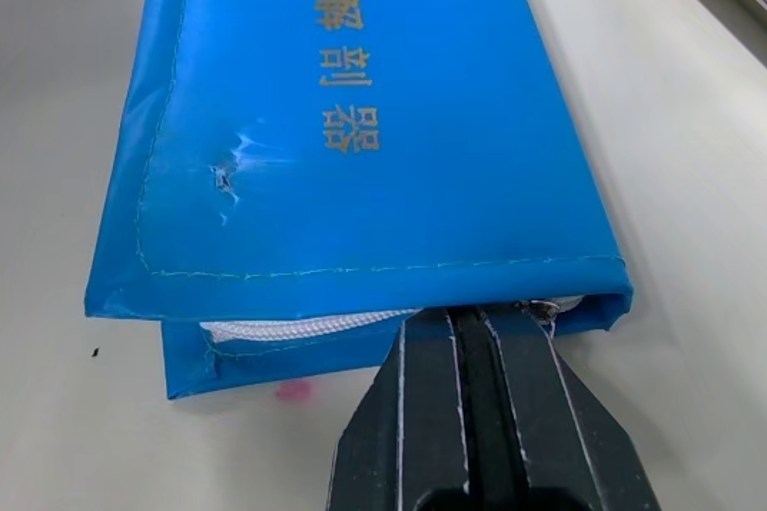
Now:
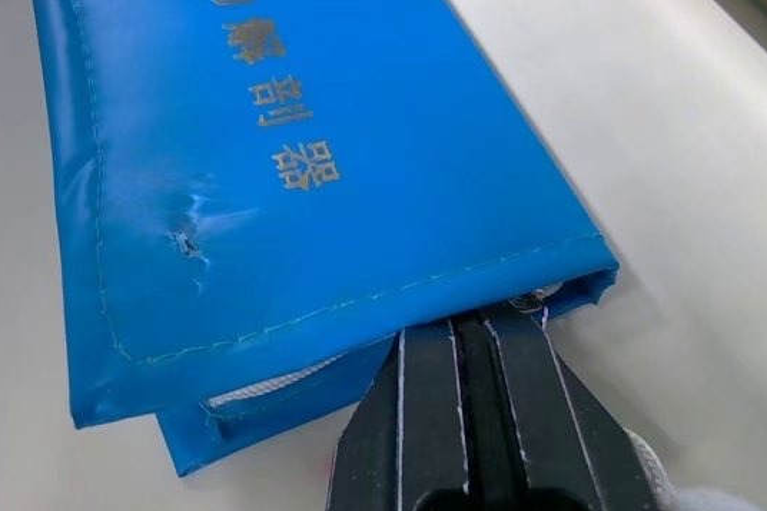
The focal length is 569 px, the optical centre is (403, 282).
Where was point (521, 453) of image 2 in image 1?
on the gripper
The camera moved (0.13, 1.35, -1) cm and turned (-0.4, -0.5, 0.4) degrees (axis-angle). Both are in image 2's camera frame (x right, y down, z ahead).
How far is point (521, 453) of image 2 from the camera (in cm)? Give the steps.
Match in image 1: it moves with the camera, so can't triangulate
Depth by eye: about 5.9 cm
